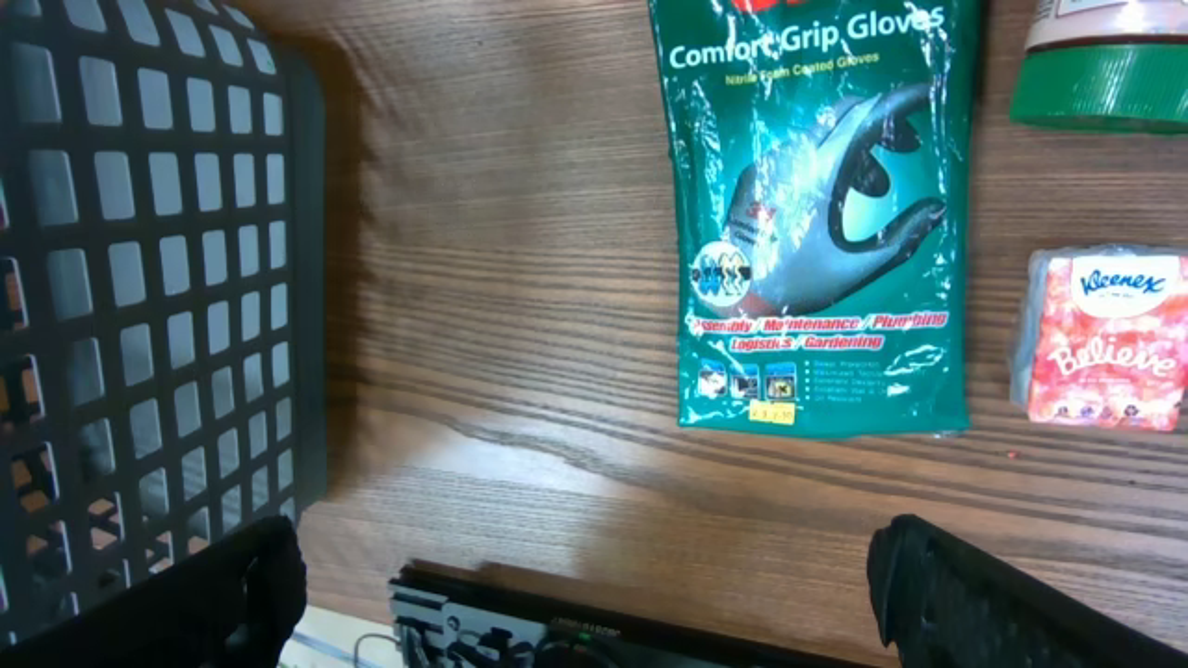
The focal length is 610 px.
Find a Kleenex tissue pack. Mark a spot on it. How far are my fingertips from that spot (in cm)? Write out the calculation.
Where the fingertips would meet: pixel (589, 548), depth ~ 9.5 cm
Kleenex tissue pack: pixel (1105, 344), depth ~ 24.5 cm
Forward = object depth - fingertip depth = 24.5 - 9.5 = 15.0 cm
Right of the fingertips ~ 21.0 cm
Down from the fingertips ~ -3.0 cm
Straight-line distance = sqrt(forward**2 + right**2 + down**2) = sqrt(15.0**2 + 21.0**2 + (-3.0)**2) = 26.0 cm
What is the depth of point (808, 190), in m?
0.27
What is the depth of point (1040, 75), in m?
0.22
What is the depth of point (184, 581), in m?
0.07
